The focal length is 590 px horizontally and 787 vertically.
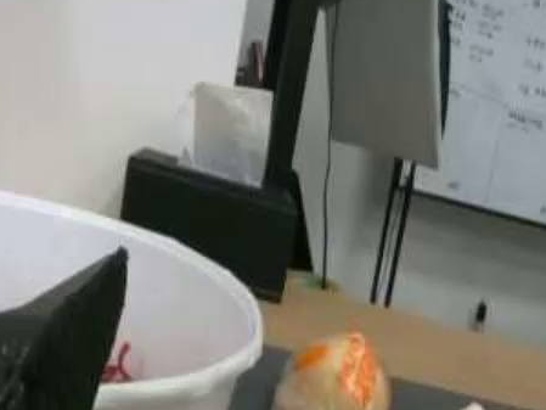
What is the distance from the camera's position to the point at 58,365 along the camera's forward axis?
0.097 metres

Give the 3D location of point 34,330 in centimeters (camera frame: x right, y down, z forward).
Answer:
(-3.7, 1.5, 9.3)

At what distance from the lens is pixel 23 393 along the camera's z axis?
0.086m

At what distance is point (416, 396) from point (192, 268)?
0.277 meters

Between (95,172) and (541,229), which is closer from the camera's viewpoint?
(95,172)

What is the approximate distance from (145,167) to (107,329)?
1.849ft

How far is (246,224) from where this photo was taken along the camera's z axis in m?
0.683

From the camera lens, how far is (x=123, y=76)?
789 mm

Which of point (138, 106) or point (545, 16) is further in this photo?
point (545, 16)

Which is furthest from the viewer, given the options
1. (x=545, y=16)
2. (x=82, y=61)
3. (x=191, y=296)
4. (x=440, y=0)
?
(x=545, y=16)

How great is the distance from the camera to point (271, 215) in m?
0.683

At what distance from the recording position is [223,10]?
791mm

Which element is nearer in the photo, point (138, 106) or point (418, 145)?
point (138, 106)

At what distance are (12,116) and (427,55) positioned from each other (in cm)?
129.2

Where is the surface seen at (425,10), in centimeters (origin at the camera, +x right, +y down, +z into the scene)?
(44.0, -41.7, 173.6)

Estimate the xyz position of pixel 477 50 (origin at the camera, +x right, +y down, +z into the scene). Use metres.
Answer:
(1.014, -0.570, 2.952)

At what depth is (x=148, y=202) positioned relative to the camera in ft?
2.208

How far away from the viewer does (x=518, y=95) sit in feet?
9.781

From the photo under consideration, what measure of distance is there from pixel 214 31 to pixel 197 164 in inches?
6.16

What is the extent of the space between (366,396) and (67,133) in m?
0.534

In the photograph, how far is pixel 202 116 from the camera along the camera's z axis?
0.684 meters

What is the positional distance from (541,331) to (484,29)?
4.387 ft

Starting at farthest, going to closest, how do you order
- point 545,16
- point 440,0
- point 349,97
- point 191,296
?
1. point 545,16
2. point 349,97
3. point 440,0
4. point 191,296
